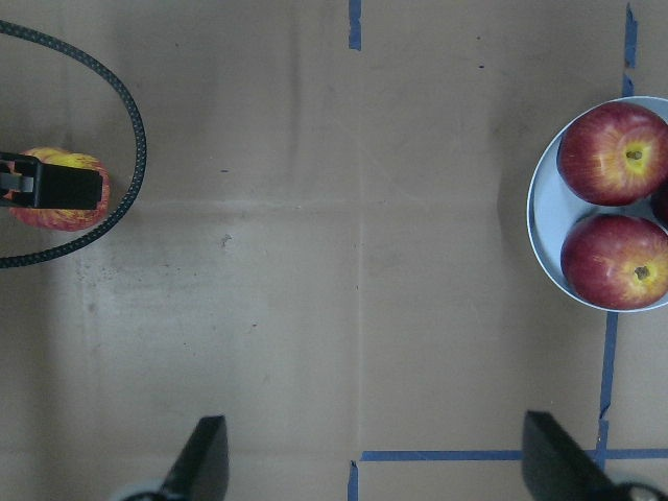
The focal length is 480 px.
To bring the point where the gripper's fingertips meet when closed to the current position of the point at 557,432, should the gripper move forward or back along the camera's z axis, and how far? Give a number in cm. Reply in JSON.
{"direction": "back", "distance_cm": 3.1}

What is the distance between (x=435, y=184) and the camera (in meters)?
0.42

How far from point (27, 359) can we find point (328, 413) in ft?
0.93

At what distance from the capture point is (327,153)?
422 millimetres

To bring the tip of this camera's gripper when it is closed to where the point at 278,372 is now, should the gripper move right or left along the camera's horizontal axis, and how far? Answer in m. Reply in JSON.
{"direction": "left", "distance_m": 0.068}

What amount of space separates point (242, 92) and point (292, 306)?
0.633 feet

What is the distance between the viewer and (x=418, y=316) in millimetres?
440

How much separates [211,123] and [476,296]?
281mm

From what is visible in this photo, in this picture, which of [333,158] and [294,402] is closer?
[333,158]

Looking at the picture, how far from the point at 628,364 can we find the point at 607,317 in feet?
0.17

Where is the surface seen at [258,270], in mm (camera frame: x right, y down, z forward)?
(-74, 21, 435)

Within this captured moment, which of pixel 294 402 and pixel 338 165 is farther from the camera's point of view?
pixel 294 402

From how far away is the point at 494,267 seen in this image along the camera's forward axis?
434mm

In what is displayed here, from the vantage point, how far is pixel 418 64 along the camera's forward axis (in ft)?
1.35

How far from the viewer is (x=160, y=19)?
40.7cm

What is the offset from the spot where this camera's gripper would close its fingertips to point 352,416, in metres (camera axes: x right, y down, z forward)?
(0.000, 0.099, 0.292)

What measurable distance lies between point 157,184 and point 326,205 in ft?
0.49

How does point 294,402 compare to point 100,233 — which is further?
point 294,402

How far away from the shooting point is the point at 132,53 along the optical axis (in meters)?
0.41

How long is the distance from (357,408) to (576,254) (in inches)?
9.28

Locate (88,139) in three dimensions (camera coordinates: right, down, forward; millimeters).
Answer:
(-220, -94, 420)

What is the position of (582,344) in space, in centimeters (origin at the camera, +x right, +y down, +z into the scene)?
(22.3, 9.0, 44.3)

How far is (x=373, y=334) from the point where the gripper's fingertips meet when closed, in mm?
284

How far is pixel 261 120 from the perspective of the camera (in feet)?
1.37

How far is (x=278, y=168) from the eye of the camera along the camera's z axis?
42.3 centimetres
